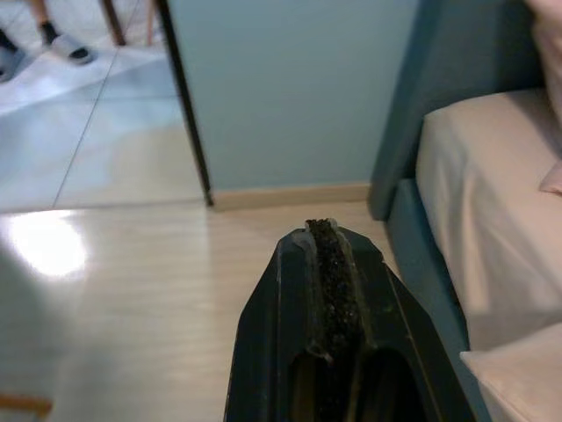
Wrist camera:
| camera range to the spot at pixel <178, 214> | 0.97 meters. |
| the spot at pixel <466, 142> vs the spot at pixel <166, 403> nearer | The spot at pixel <466, 142>. |
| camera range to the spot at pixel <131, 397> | 0.77 meters. |
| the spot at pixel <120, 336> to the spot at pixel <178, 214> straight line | 0.33 meters. |
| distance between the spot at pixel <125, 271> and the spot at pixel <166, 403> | 0.32 meters. |
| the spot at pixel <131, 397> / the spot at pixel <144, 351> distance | 0.09 meters. |
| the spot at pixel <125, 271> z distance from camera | 0.88 meters. |
